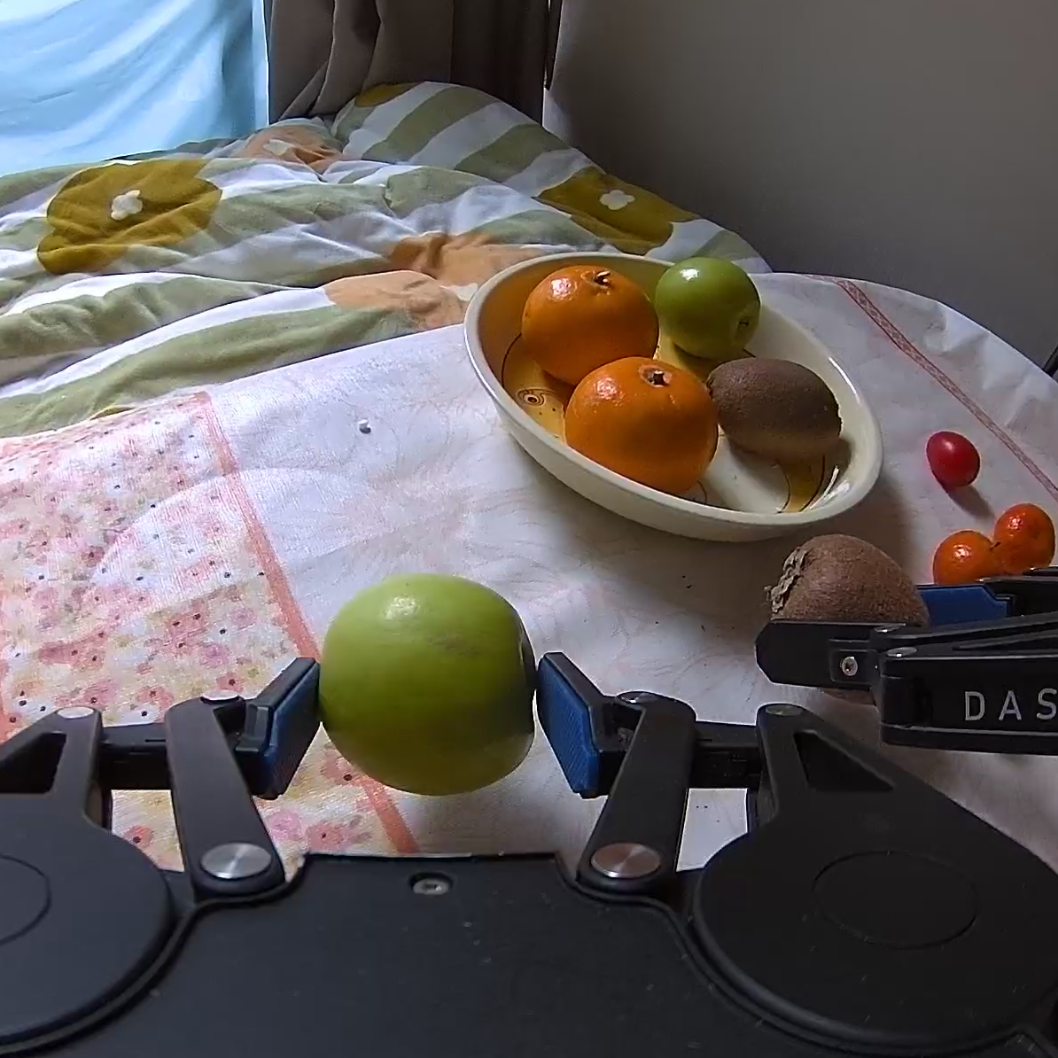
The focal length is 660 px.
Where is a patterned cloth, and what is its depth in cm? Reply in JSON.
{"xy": [44, 299], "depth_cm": 64.3}
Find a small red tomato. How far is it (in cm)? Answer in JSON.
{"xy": [955, 460], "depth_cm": 27.7}
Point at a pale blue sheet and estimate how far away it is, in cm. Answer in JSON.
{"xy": [74, 32], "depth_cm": 90.7}
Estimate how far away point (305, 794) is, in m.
0.177
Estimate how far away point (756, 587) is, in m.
0.237
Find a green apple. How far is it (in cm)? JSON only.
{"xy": [429, 664], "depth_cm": 12.6}
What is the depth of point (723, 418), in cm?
26.8
